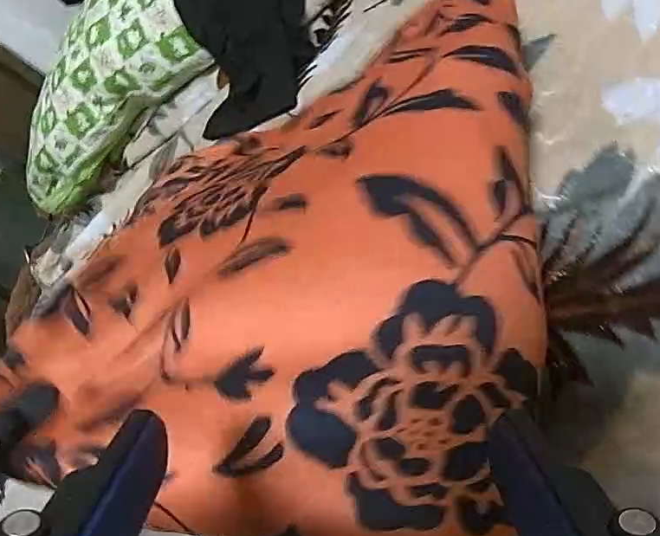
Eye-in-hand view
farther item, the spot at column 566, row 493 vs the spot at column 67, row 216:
The spot at column 67, row 216.
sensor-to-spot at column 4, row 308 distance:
108.4 centimeters.
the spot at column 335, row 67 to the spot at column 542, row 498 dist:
40.7 centimeters.
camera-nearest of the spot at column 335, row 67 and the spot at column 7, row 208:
The spot at column 335, row 67.
